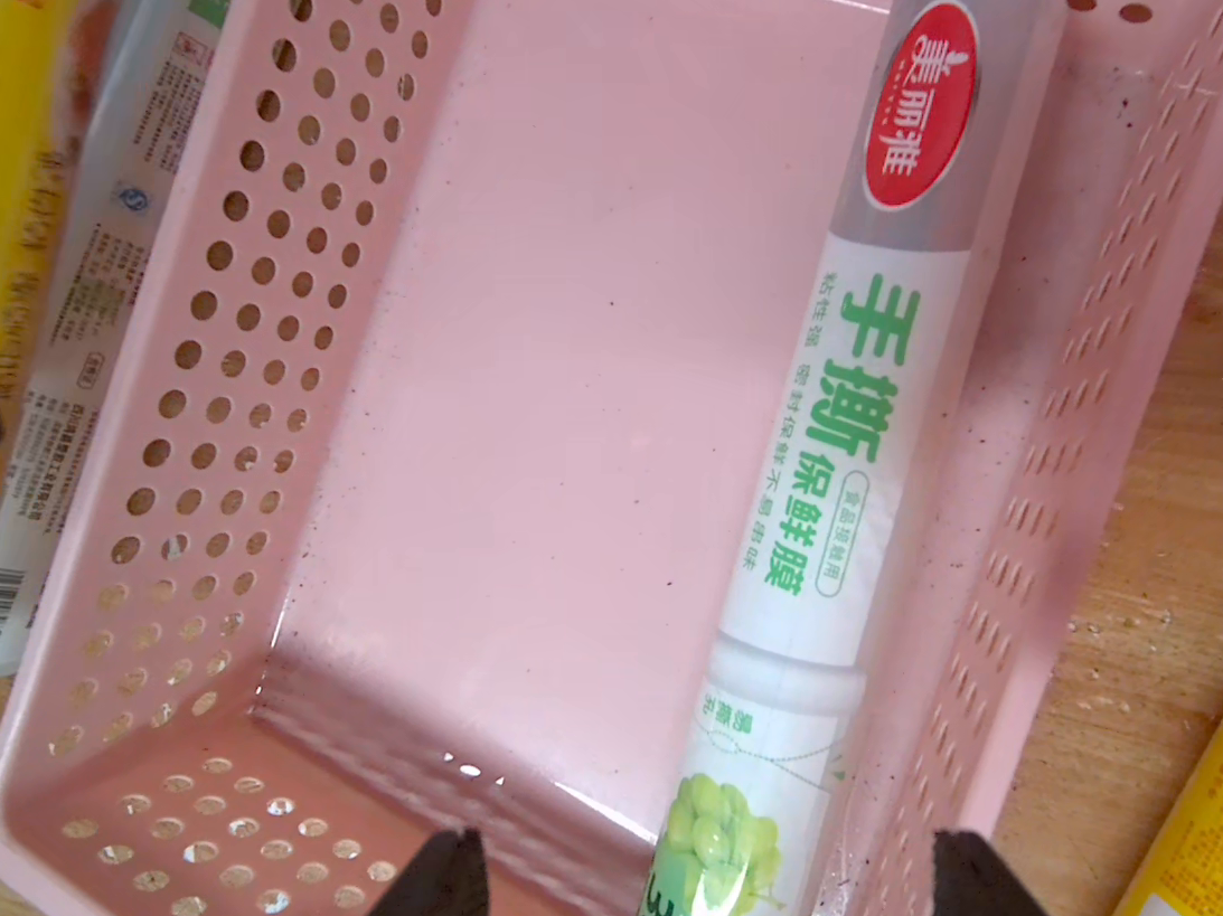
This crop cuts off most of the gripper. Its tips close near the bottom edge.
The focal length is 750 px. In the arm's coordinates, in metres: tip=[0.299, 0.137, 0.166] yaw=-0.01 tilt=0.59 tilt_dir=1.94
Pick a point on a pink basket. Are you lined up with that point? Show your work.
Pink basket: at (376, 623)
Going straight down, the gripper lands at: (824, 697)
Offset right in the picture ≈ -0.173 m
Offset up in the picture ≈ 0.006 m
Picture right, in the arm's axes = (cos(yaw), sin(yaw)) = (cos(-0.01), sin(-0.01)) = (1.000, -0.010)
Picture up, in the arm's axes = (-sin(yaw), cos(yaw)) = (0.010, 1.000)
Move = offset right · picture right + offset up · picture up = -0.173 · (1.000, -0.010) + 0.006 · (0.010, 1.000) = (-0.173, 0.008) m
Goal = tip + move = (0.299, 0.137) + (-0.173, 0.008) = (0.126, 0.145) m
Distance to move = √((-0.173)² + 0.008²) = 0.173 m
Lined up (within 0.02 m)? 0.173 ≥ 0.02, so no
